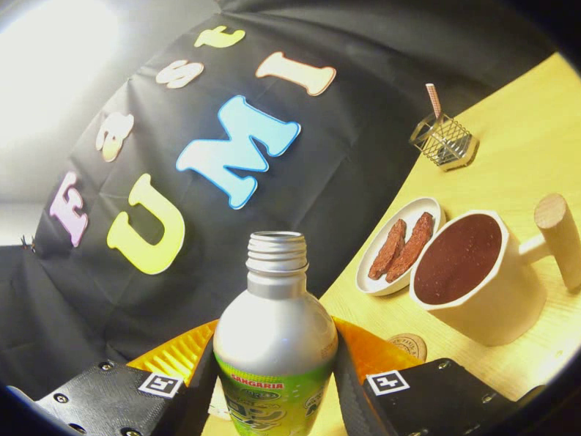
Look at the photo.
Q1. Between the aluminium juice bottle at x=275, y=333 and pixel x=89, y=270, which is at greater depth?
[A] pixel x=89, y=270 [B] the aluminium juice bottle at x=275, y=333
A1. A

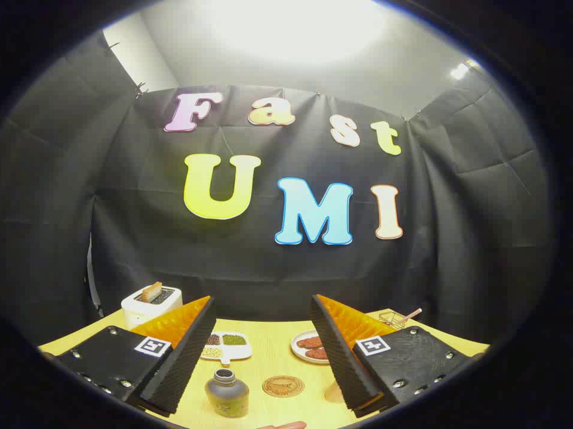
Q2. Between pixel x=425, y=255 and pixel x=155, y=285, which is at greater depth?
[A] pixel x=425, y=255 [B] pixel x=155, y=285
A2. A

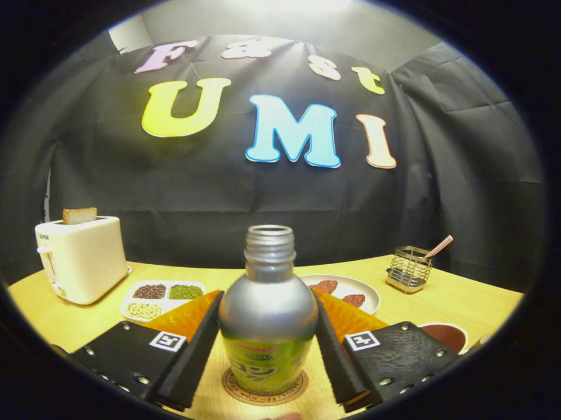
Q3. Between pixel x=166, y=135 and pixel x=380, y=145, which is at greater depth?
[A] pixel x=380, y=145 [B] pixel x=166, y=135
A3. A

